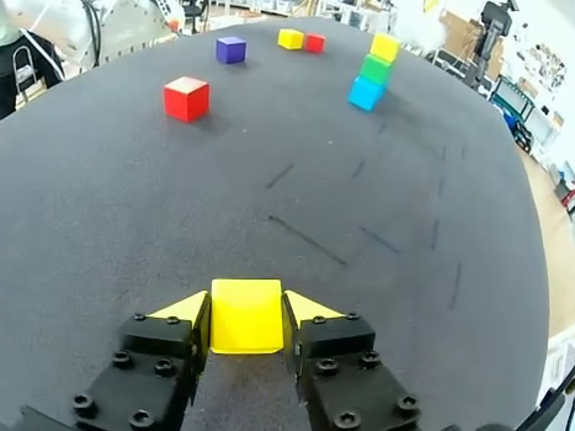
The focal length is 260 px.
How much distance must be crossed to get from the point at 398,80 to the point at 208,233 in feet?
1.452

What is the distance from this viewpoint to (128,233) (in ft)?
0.452

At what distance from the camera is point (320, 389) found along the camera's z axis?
0.179 feet

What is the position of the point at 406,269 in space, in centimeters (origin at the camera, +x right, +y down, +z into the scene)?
(8.3, 3.7, 16.5)

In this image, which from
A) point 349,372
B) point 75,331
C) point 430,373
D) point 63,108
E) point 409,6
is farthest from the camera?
point 409,6

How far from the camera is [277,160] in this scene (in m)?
0.201

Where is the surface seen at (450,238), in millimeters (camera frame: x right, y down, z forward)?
(140, 21, 191)

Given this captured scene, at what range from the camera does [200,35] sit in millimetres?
379

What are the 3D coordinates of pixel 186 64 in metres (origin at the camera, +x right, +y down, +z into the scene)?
(-0.130, -0.202, 0.286)

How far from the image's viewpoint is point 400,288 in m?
0.155

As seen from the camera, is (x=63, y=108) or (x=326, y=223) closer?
(x=326, y=223)

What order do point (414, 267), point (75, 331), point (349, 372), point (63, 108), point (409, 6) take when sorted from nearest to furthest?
point (349, 372) → point (75, 331) → point (414, 267) → point (63, 108) → point (409, 6)

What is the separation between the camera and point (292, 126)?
0.767 feet

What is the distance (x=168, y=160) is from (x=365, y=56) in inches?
18.88

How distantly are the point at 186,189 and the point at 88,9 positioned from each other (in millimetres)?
642

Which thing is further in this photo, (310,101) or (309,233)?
(310,101)

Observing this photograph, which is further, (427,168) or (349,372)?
(427,168)

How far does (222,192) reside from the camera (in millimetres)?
172

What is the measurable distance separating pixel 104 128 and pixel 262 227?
0.581 ft

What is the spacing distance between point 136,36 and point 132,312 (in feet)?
2.266

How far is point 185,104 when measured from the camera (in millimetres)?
192

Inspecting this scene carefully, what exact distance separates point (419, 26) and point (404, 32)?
281mm

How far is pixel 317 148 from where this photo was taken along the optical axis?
0.220 metres
